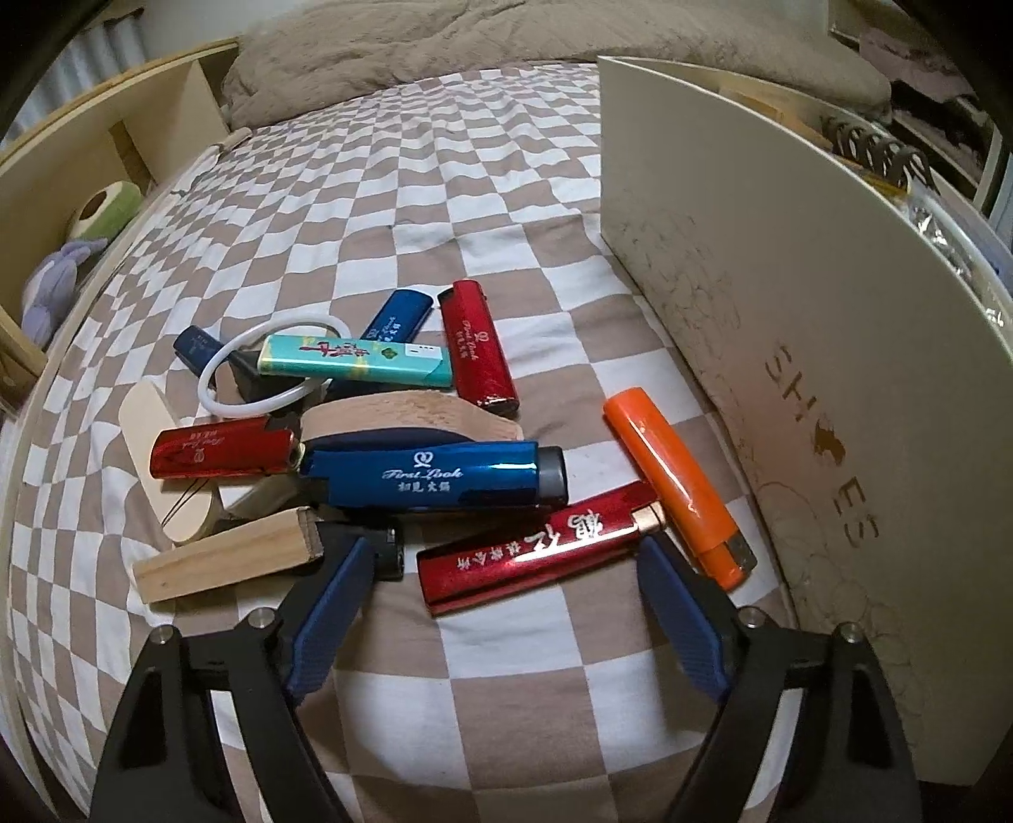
> Looking from the red lighter at (483, 381) in the image, is the wooden block at (283, 541) up or down?
A: up B: down
B
> Taking the orange lighter at (691, 501) as the fixed target, in which direction, right or left, must the red lighter at (483, 381) travel within the frame?
A: right B: left
A
> Toward which side of the frame must the wooden block at (283, 541) be moved to get to the orange lighter at (691, 501)? Pick left or right.
A: right B: left
A
> Moving the wooden block at (283, 541) toward the blue lighter at (459, 475): is that a move to the left or to the right in this view?
A: right B: left
A
> Is the blue lighter at (459, 475) narrow enough for a 3 centimetres grip?
A: No B: Yes
B
